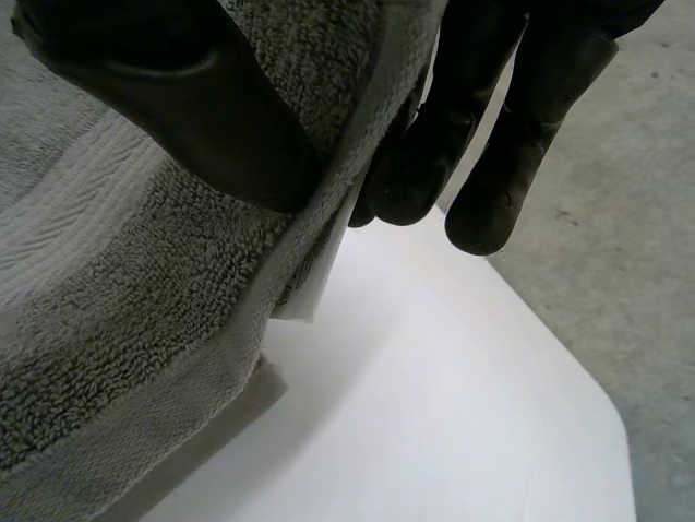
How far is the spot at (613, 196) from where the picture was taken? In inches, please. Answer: 19 inches, roughly.
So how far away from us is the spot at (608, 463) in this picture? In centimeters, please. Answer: 47 centimeters.
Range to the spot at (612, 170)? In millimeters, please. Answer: Approximately 474 millimeters.
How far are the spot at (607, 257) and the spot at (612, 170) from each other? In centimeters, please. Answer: I get 10 centimeters.
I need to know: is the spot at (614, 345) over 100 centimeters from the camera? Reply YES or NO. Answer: NO
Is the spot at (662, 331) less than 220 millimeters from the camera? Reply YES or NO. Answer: NO
